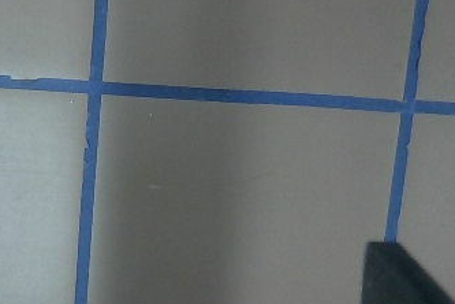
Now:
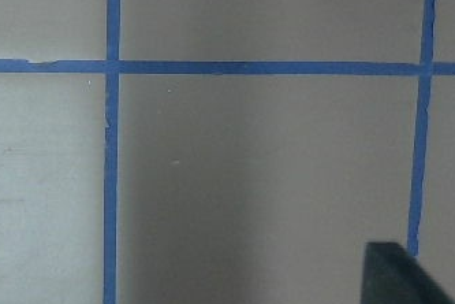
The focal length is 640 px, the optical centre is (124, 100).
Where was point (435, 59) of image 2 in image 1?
[417, 97]
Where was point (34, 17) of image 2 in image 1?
[19, 33]
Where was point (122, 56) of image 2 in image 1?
[105, 78]
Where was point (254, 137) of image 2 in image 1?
[234, 165]
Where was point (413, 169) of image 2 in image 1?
[389, 204]
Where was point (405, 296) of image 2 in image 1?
on the gripper
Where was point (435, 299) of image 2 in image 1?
on the gripper
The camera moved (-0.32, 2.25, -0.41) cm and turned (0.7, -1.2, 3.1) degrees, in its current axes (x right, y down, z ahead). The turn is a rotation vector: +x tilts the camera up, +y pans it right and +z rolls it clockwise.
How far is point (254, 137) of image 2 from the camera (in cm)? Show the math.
Match in image 1: (234, 165)
Lens distortion: small
With the camera's turn undone = (234, 165) rotated by (-0.7, 1.2, -3.1) degrees = (252, 167)
Parallax in y = 167 - 137 = 30 px
Pixels from centre = 167 - 100 = 67 px
Depth = (focal length · move down - pixels from centre · move ahead) / parallax = (640 · 2.25 - 67 · (-0.41)) / 30 = (1440 - (-27.47)) / 30 = 1467.47 / 30 = 48.9 cm
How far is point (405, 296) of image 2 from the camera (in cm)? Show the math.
Match in image 1: it moves with the camera, so can't triangulate
Estimated depth ≈ 12.1 cm
